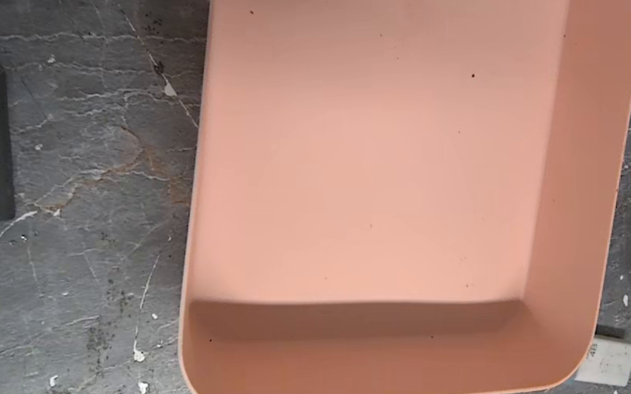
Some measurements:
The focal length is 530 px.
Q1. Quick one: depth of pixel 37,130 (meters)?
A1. Approx. 0.186 meters

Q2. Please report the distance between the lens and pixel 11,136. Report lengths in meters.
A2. Approx. 0.184 meters

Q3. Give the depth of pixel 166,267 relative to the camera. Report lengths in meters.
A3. Approx. 0.204 meters

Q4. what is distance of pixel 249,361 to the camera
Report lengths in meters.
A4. Approx. 0.206 meters

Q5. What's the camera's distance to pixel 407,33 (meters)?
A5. Approx. 0.222 meters

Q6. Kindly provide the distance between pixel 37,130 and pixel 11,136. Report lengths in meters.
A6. Approx. 0.008 meters

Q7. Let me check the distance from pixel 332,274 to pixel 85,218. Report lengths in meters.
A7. Approx. 0.095 meters

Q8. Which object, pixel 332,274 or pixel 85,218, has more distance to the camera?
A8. Pixel 332,274

